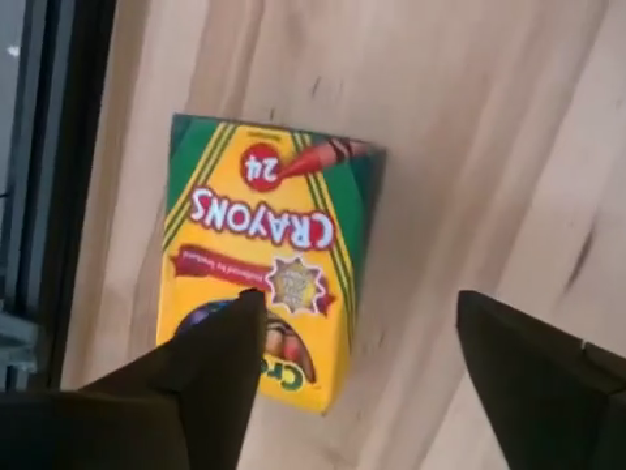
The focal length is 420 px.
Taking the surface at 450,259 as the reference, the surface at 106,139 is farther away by 3.8 cm.
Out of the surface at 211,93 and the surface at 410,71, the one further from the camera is the surface at 211,93.
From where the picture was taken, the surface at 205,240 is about 15.6 cm away.
